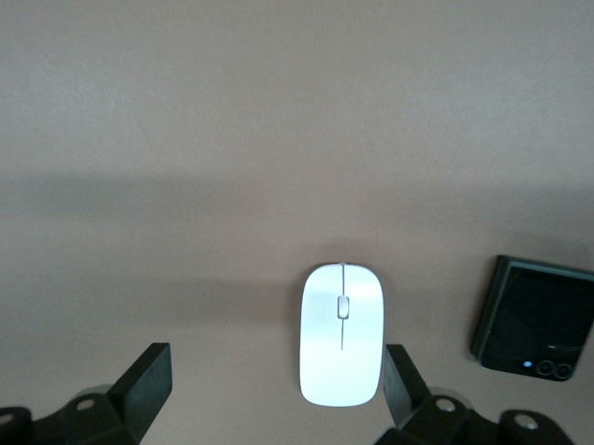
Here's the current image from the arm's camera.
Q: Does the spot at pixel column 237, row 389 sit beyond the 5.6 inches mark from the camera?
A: Yes.
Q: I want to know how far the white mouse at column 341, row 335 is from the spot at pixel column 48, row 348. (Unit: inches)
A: 8.9 inches.
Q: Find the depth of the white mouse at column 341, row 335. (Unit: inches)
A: 9.6 inches.
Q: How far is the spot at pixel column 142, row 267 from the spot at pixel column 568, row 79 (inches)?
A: 12.5 inches.
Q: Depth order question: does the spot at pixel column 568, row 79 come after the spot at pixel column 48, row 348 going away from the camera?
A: No.
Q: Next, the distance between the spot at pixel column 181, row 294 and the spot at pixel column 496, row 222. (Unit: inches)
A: 9.1 inches.
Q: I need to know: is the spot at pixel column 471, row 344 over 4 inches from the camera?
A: Yes.
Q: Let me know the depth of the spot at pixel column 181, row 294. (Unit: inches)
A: 10.5 inches.
